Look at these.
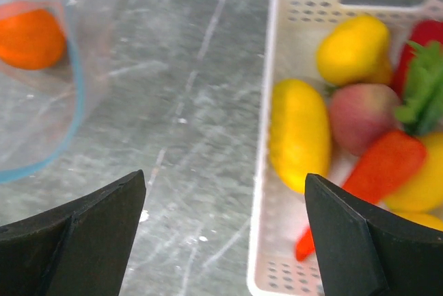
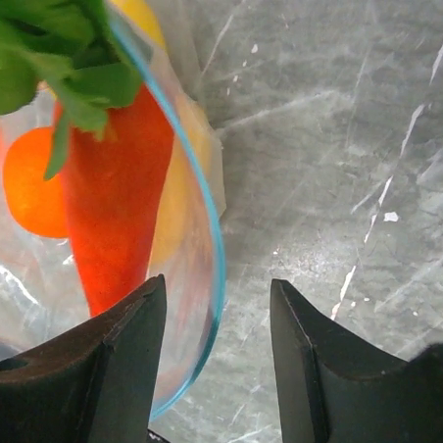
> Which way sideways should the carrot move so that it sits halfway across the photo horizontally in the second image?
right
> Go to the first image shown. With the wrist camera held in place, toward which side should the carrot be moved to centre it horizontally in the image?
left
